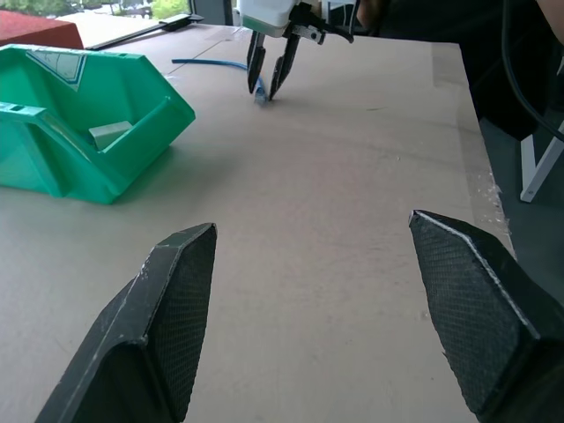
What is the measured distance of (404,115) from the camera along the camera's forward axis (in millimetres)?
369

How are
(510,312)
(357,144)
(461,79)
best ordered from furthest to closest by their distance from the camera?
(461,79) > (357,144) > (510,312)

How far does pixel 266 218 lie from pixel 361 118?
7.22 inches

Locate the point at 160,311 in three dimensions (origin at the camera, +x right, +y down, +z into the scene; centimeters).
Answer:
(-2.2, 1.8, 6.3)

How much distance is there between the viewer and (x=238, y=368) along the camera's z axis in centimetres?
16.1

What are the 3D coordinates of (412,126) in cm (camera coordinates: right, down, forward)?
(13.3, -8.8, 35.2)

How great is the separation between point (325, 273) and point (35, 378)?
0.155 metres

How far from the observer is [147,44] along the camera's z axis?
23.94 inches

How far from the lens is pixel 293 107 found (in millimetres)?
386

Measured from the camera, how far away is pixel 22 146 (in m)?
0.245

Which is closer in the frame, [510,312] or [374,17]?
[510,312]

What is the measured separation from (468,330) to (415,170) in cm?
23.9

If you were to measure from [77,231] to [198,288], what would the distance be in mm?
198

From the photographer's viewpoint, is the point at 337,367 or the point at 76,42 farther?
the point at 76,42

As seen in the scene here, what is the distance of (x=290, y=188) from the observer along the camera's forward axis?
0.898 feet

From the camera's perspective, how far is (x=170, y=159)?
0.306 meters

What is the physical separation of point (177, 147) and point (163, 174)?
4.5 cm

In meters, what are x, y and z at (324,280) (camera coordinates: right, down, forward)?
(0.025, 0.040, 0.202)

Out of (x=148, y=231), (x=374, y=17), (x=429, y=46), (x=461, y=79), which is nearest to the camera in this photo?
(x=148, y=231)

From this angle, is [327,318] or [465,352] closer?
[465,352]

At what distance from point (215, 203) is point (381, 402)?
0.556ft

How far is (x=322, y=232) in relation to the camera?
23.5 centimetres

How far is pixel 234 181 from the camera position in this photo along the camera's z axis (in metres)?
0.281
